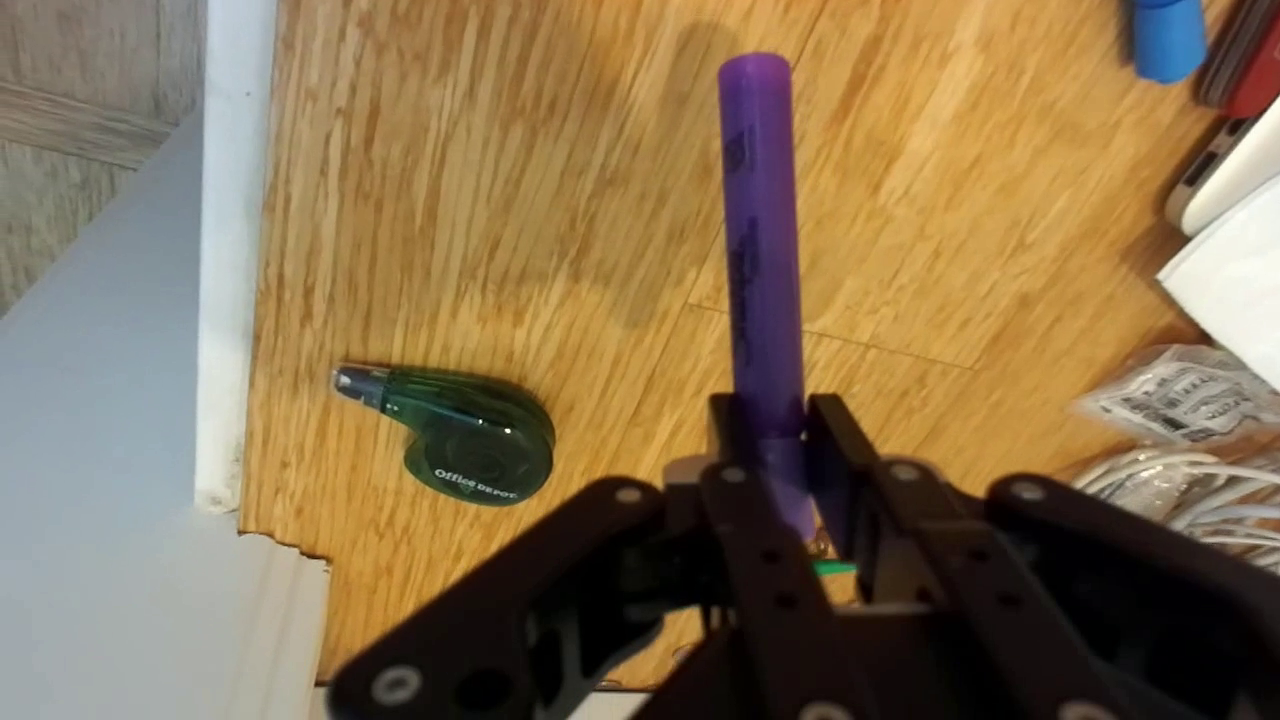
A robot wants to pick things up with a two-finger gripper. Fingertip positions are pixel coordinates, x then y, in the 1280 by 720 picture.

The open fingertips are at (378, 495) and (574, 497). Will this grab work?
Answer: No

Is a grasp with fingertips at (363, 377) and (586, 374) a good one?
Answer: No

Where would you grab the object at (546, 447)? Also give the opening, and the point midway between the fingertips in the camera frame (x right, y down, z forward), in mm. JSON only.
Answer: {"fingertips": [[440, 500], [506, 352]], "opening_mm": 78, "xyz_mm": [-66, 25, 279]}

